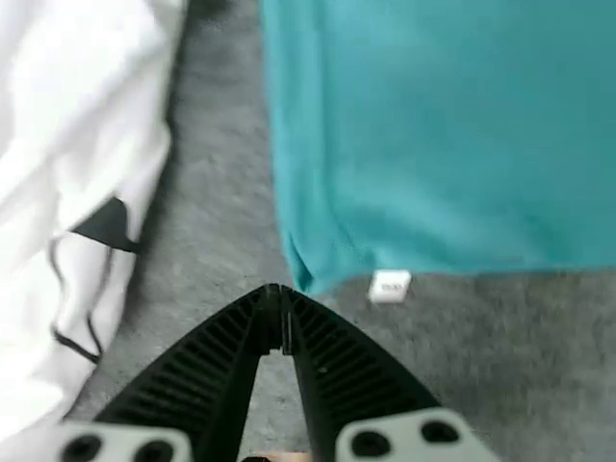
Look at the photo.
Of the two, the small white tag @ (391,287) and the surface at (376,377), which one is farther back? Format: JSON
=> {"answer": "small white tag @ (391,287)"}
